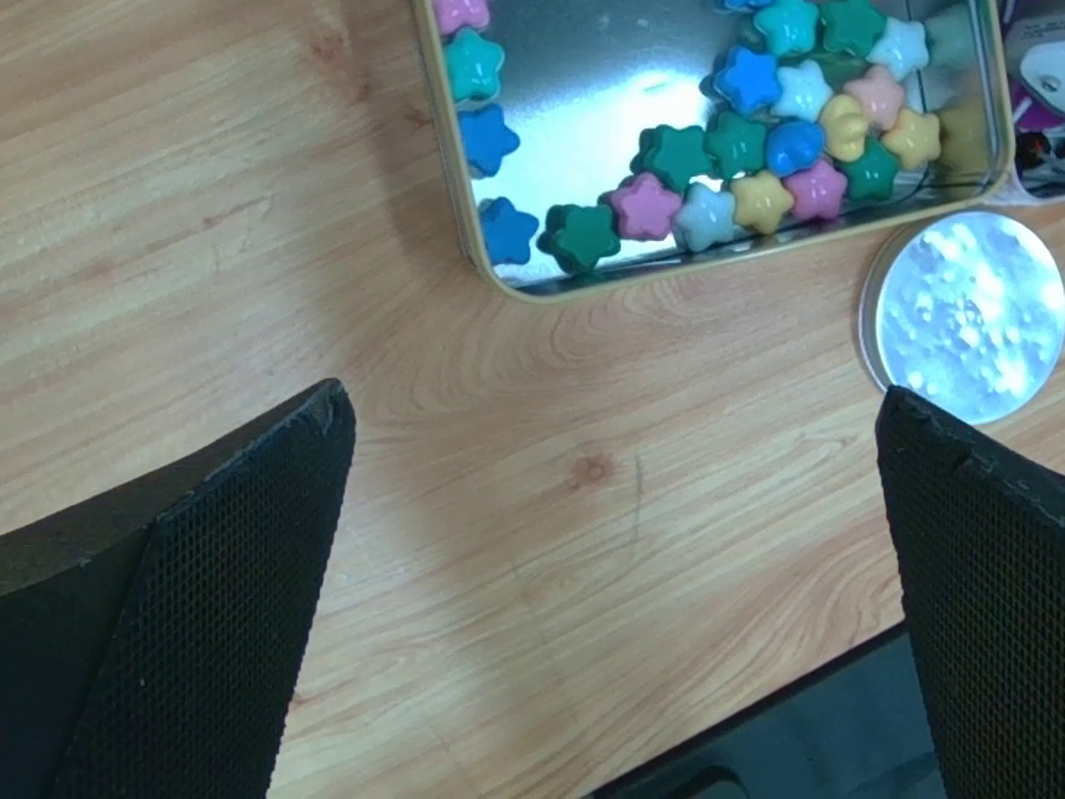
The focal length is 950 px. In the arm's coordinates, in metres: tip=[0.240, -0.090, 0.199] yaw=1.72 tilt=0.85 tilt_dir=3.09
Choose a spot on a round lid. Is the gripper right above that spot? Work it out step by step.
Round lid: pixel (963, 289)
Going straight down, the gripper lands at: (499, 308)
Error right in the image ≈ 0.179 m
Error up in the image ≈ 0.006 m
Image right, in the arm's axes = (cos(yaw), sin(yaw)) = (cos(1.72), sin(1.72)) = (-0.149, 0.989)
Image up, in the arm's axes = (-sin(yaw), cos(yaw)) = (-0.989, -0.149)
Move = error right × image right + error up × image up = 0.179 × (-0.149, 0.989) + 0.006 × (-0.989, -0.149) = (-0.033, 0.176) m
Goal = tip + move = (0.240, -0.090) + (-0.033, 0.176) = (0.207, 0.086) m
Length of the move = √((-0.033)² + 0.176²) = 0.179 m
Lined up (within 0.02 m)? 0.179 ≥ 0.02, so no
